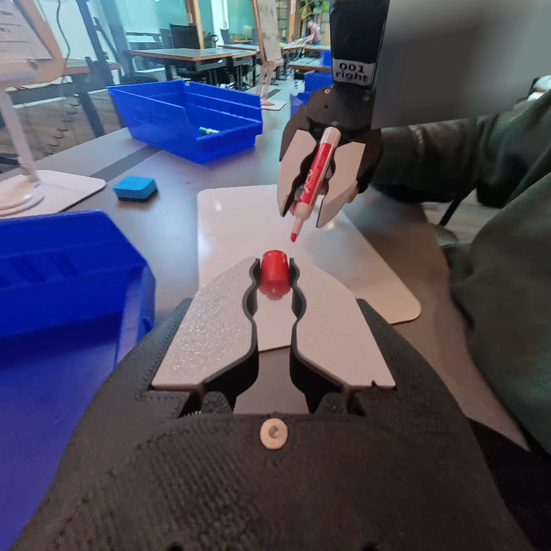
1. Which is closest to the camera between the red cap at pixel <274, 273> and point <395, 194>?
red cap at pixel <274, 273>
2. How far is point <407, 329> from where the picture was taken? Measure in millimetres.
231
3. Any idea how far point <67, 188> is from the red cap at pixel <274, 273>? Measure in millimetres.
463
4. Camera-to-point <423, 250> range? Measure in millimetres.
320
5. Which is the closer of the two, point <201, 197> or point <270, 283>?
point <270, 283>
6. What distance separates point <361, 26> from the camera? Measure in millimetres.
174
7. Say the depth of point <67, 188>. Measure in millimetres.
392
